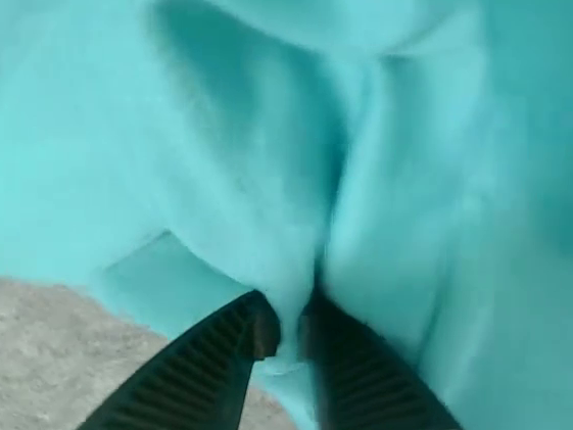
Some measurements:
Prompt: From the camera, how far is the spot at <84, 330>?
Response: 5.8 inches

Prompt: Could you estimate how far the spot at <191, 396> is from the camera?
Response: 3.5 inches

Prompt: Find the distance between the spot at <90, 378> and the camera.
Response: 6.2 inches

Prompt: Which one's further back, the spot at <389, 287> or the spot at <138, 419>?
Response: the spot at <389, 287>

